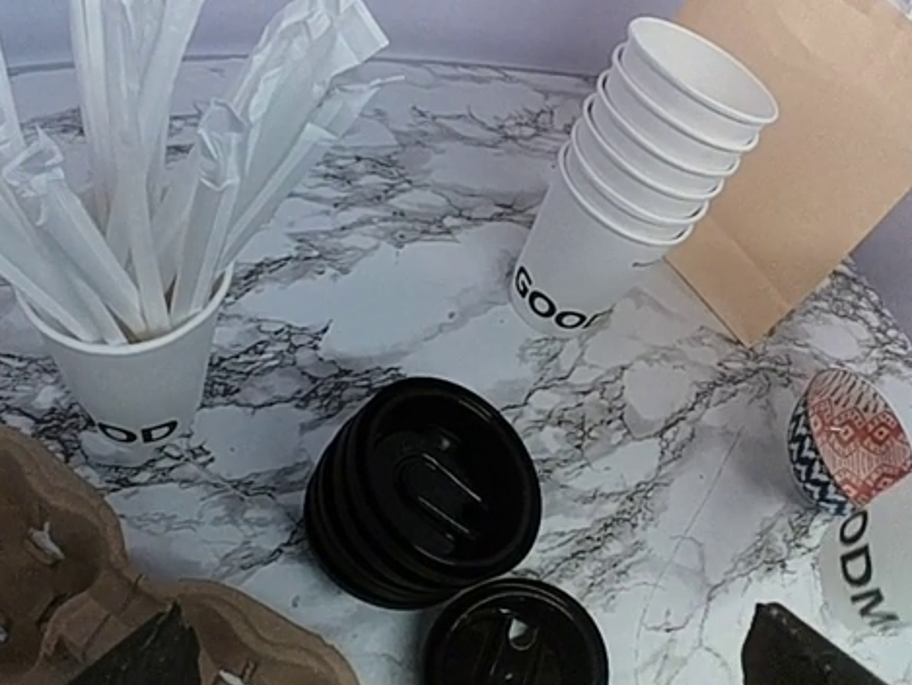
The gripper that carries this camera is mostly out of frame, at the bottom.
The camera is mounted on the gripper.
- gripper lateral delta to the black lid at column 514, row 647: right by 0.023 m
- distance from camera to the brown bag at column 876, row 92: 0.346 m
- the brown bag at column 876, row 92 height off gripper centerline, wrist view: up by 0.072 m
- the brown pulp cup carrier at column 8, row 582 side relative to gripper (left/right): left
